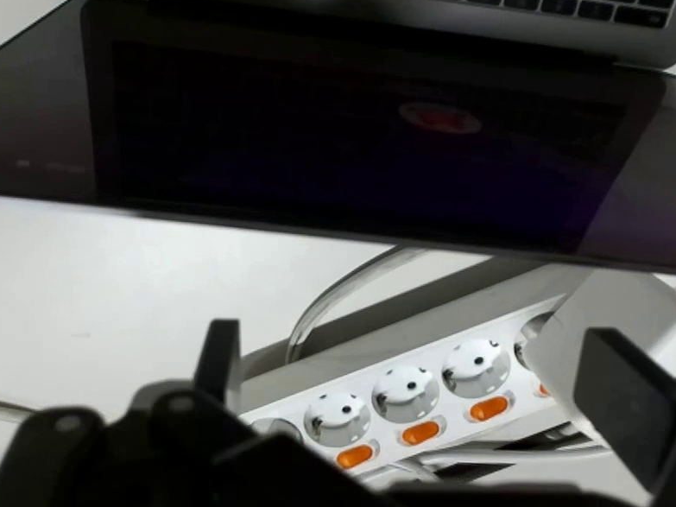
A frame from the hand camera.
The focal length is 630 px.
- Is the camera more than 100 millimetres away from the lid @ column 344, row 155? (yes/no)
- Yes.
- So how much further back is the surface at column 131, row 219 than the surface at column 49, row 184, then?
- 216 millimetres.
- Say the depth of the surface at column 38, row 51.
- 211 millimetres.
